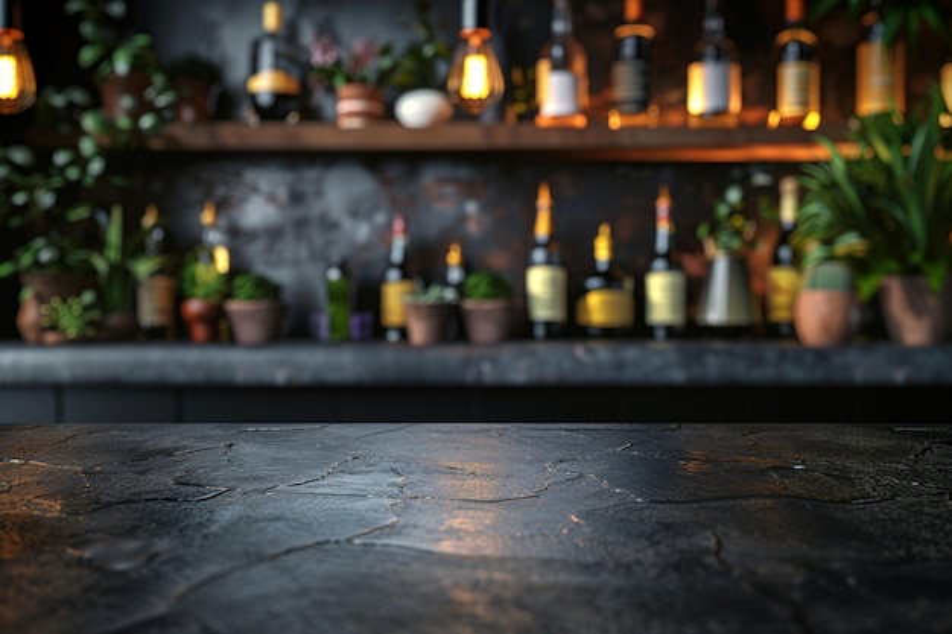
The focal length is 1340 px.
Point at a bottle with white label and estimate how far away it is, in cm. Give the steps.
Pixel: (546, 275)
Edges: (543, 181), (548, 338)
Span in pixels = sqrt((548 - 543)^2 + (338 - 181)^2) = 157 px
Physical span: about 30.5 cm
Distance = focal length * physical span / span in pixels = 1340 * 30.5 / 157 = 260.3 cm
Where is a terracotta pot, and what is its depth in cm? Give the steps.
Pixel: (825, 317)
Edges: (794, 323), (858, 312)
Span in pixels = sqrt((858 - 794)^2 + (323 - 312)^2) = 65 px
Physical span: about 11.6 cm
Distance = focal length * physical span / span in pixels = 1340 * 11.6 / 65 = 239.1 cm
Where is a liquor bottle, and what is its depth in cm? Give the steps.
Pixel: (782, 268)
Edges: (777, 336), (790, 177)
Span in pixels = sqrt((790 - 777)^2 + (336 - 177)^2) = 160 px
Physical span: about 31.2 cm
Distance = focal length * physical span / span in pixels = 1340 * 31.2 / 160 = 261.3 cm
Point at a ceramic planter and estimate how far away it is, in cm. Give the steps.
Pixel: (256, 320)
Edges: (228, 320), (283, 321)
Span in pixels = sqrt((283 - 228)^2 + (321 - 320)^2) = 55 px
Physical span: about 10.3 cm
Distance = focal length * physical span / span in pixels = 1340 * 10.3 / 55 = 250.9 cm
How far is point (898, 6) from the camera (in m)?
2.527
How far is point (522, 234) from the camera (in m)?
2.785
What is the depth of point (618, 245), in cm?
277.3
